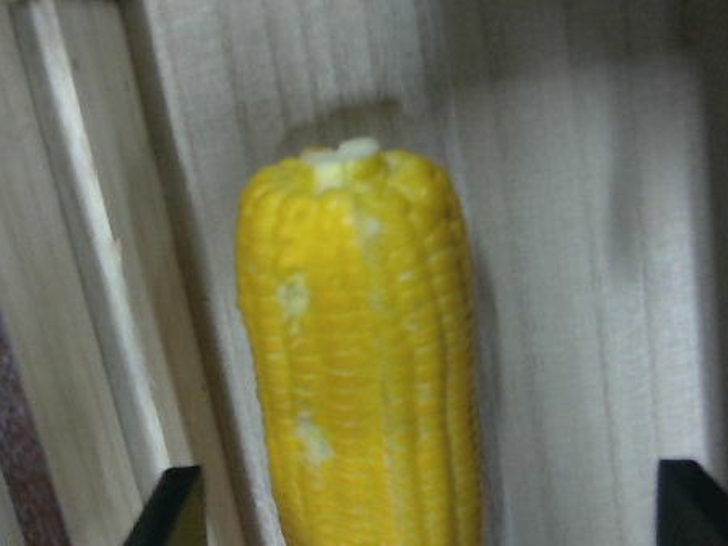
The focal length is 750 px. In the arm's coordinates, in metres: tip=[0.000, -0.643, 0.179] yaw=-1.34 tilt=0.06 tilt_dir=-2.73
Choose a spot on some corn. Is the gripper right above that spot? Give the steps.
Corn: pixel (353, 265)
Where the gripper would land: (425, 481)
Gap right in the image ≈ -0.014 m
Gap up in the image ≈ 0.050 m
Image right, in the arm's axes = (cos(yaw), sin(yaw)) = (cos(-1.34), sin(-1.34)) = (0.229, -0.973)
Image up, in the arm's axes = (-sin(yaw), cos(yaw)) = (0.973, 0.229)
Move = gap right × image right + gap up × image up = -0.014 × (0.229, -0.973) + 0.050 × (0.973, 0.229) = (0.045, 0.025) m
Target = tip + move = (0.000, -0.643) + (0.045, 0.025) = (0.045, -0.618) m
Length of the move = √(0.045² + 0.025²) = 0.051 m
Lined up (within 0.02 m)? 0.051 ≥ 0.02, so no
